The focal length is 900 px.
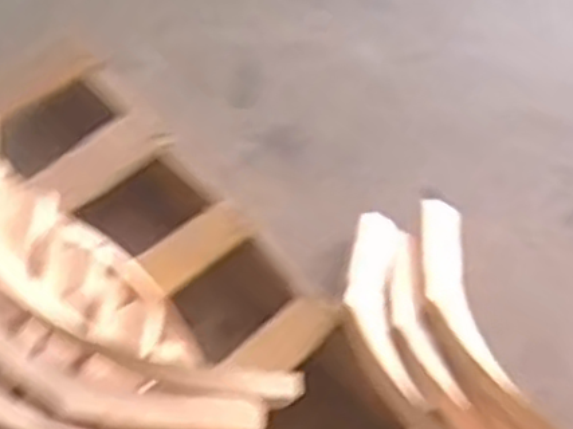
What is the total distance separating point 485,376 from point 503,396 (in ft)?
0.127

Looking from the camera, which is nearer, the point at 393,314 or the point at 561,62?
the point at 393,314

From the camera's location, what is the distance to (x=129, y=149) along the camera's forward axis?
144.8cm

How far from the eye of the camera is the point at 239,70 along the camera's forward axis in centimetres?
180.2

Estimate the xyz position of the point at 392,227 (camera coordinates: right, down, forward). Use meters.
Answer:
(0.169, 0.020, 1.455)

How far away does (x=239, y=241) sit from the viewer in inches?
55.87

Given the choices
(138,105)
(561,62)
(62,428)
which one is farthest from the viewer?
(561,62)

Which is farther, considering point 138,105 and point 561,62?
point 561,62

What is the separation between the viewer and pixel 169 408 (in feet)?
3.542

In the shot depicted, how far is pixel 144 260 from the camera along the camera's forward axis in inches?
54.20

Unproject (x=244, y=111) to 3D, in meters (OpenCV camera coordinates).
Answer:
(-0.083, -0.204, 1.785)

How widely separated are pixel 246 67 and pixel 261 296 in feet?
1.827

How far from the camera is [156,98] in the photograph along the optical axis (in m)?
1.602

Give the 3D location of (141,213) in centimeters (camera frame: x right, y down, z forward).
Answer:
(-23.6, -0.1, 146.0)

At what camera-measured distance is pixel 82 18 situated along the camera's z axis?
2.039m

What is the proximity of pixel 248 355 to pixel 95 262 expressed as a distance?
0.258m

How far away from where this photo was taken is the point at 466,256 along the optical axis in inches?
56.01

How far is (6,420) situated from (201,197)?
552mm

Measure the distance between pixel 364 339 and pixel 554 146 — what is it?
0.637m

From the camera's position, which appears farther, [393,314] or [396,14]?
[396,14]

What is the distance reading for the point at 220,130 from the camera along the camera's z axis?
161.6 centimetres

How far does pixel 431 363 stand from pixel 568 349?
33.4 centimetres

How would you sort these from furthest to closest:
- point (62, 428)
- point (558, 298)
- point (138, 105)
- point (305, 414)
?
point (138, 105), point (558, 298), point (305, 414), point (62, 428)
